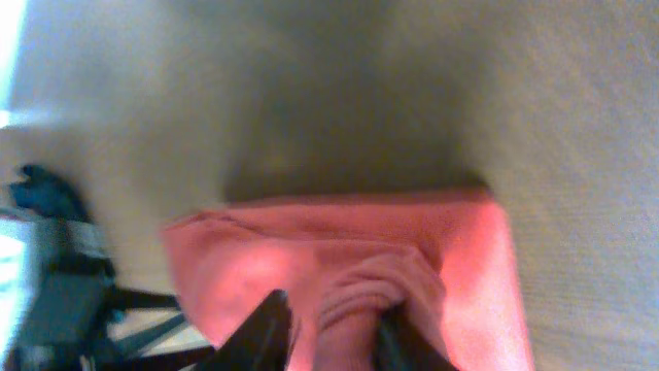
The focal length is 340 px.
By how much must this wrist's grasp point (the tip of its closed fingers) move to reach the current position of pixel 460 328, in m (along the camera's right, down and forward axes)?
(0.051, 0.020, 0.031)

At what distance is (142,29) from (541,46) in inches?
9.61

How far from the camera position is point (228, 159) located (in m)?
0.213

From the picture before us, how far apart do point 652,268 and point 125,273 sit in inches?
19.95

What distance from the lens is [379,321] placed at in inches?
2.92

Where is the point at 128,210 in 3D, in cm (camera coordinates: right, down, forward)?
(-21.6, 2.9, 36.1)

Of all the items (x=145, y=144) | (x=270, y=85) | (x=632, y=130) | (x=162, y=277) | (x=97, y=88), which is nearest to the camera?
(x=632, y=130)

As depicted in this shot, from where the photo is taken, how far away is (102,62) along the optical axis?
0.289 metres

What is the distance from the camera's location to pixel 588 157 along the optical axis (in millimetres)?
97

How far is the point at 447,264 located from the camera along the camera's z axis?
125 millimetres

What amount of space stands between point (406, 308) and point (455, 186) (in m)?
0.061

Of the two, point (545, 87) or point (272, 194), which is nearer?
point (545, 87)

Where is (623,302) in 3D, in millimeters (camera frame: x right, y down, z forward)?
(92, 37, 103)

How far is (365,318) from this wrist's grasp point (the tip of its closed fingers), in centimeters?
1.6

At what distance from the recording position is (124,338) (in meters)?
0.223

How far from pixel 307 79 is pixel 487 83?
78 mm

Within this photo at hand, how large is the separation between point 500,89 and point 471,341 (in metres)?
0.092

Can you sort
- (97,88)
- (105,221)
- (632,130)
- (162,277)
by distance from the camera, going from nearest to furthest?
(632,130) < (97,88) < (162,277) < (105,221)

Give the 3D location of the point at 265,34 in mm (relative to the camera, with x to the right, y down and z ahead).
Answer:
(-30, -73, 162)

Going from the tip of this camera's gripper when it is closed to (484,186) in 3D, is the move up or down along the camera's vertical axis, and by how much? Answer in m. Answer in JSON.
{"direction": "up", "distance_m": 0.034}

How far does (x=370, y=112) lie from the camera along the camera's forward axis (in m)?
0.139

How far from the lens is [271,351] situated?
0.225 ft

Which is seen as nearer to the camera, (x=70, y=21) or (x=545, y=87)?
(x=545, y=87)

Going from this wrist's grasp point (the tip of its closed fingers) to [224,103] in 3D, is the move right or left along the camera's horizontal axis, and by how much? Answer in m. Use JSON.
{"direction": "left", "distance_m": 0.060}

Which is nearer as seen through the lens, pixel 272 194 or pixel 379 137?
pixel 379 137

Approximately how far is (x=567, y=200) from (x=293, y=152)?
0.387 ft

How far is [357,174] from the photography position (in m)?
0.152
